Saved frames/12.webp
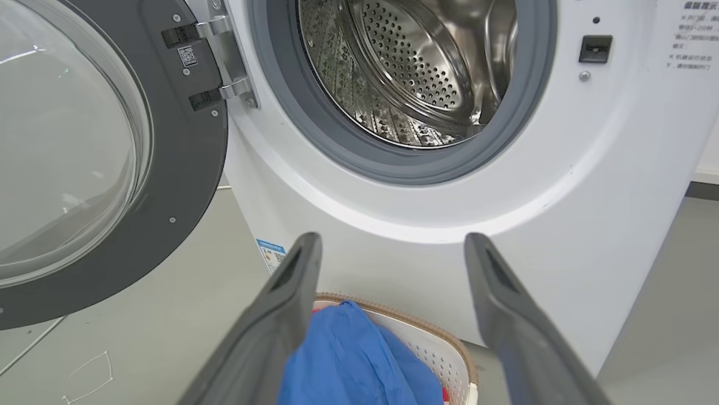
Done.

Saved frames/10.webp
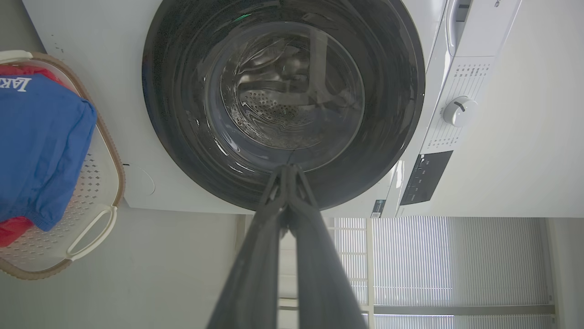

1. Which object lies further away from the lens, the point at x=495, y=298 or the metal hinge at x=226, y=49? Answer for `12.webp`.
metal hinge at x=226, y=49
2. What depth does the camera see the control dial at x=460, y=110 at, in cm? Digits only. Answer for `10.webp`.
43.2
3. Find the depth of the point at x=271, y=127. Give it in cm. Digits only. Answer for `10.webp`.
52.2
